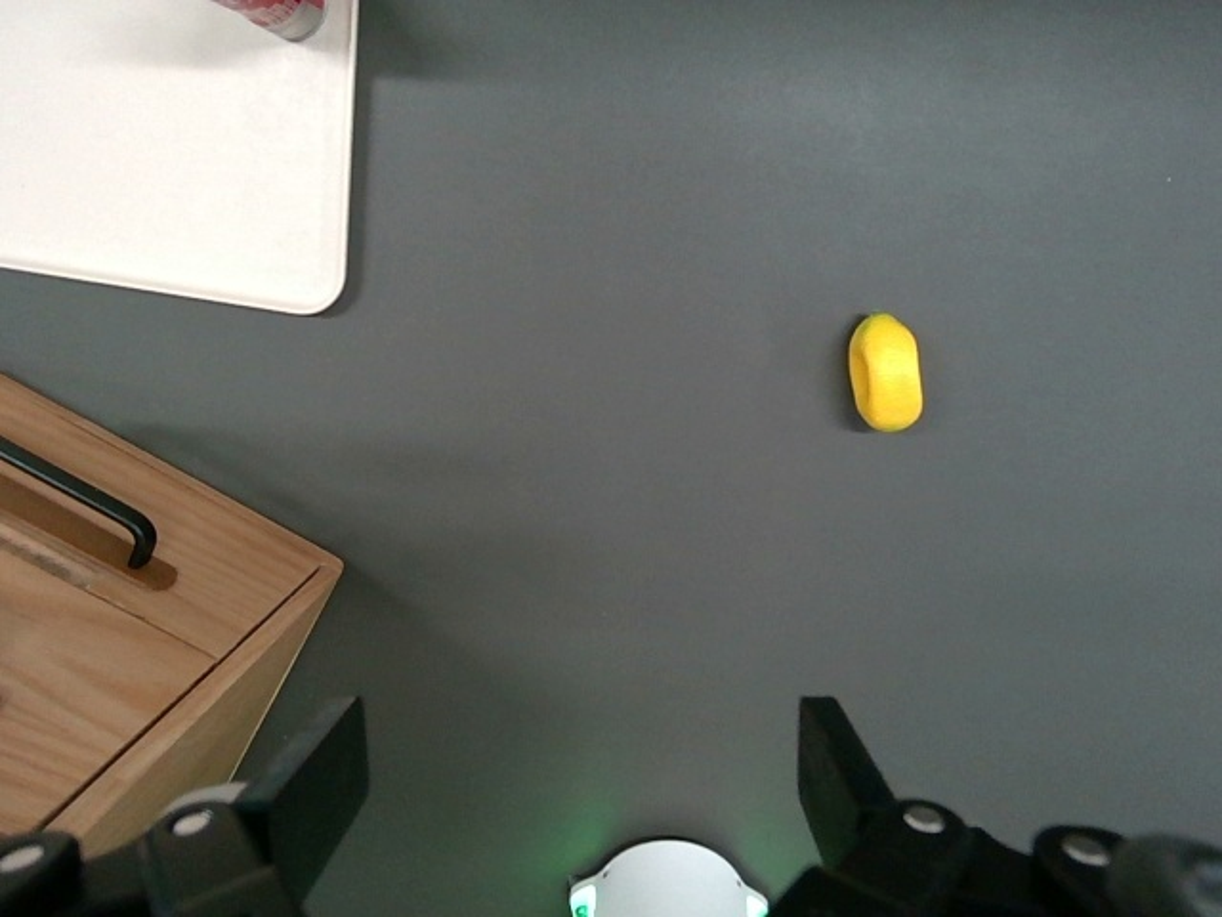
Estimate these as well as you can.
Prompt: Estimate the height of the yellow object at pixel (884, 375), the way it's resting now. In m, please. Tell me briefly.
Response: I'd say 0.050 meters.

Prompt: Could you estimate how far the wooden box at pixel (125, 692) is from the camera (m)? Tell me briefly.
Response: 0.393 meters.

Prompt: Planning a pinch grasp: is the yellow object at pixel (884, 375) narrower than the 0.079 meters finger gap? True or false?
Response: true

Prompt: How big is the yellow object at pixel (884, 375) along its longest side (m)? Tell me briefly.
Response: 0.081 meters or so.

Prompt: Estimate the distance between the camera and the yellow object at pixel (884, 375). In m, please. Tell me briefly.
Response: I'd estimate 0.507 meters.

